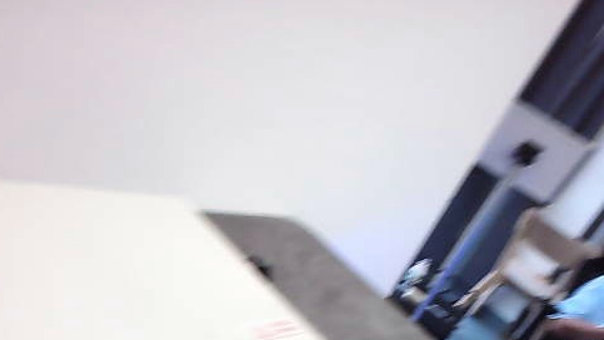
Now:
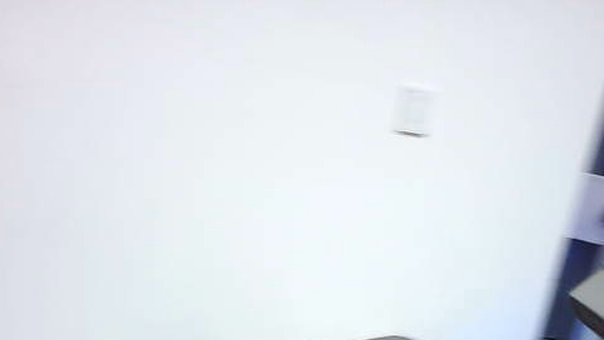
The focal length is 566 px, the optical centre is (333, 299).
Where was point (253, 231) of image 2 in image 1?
[156, 32]
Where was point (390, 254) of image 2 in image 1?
[312, 122]
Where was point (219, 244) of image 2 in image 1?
[106, 33]
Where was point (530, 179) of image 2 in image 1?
[471, 85]
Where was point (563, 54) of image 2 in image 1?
out of view
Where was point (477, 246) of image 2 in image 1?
[398, 143]
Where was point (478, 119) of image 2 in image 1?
out of view
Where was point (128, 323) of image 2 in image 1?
out of view
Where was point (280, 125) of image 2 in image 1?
out of view
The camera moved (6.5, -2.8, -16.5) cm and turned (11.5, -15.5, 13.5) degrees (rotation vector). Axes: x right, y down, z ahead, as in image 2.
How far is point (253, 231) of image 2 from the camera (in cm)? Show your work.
In image 1: (156, 32)
Lens distortion: small
Corrected for the turn = (156, 32) rotated by (-11.5, 15.5, -13.5) degrees = (282, 196)
Shift in y = 196 − 231 = -35 px
Pixels from centre = 196 − 299 = -103 px
Depth = (focal length × move down − pixels from centre × move ahead) / shift = (566 × (-2.8) − (-103) × (-16.5)) / (-35) = (-1584.8 − 1699.5) / (-35) = -3284.3 / (-35) = 93.8 cm
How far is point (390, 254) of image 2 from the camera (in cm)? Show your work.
In image 1: (312, 122)
Lens distortion: small
Corrected for the turn = (312, 122) rotated by (-11.5, 15.5, -13.5) degrees = (437, 230)
Shift in x = 437 − 390 = 47 px
Pixels from centre = 437 − 333 = 104 px
Depth = (focal length × move right − pixels from centre × move ahead) / shift = (566 × 6.5 − 104 × (-16.5)) / 47 = (3679 − (-1716)) / 47 = 5395 / 47 = 114.8 cm
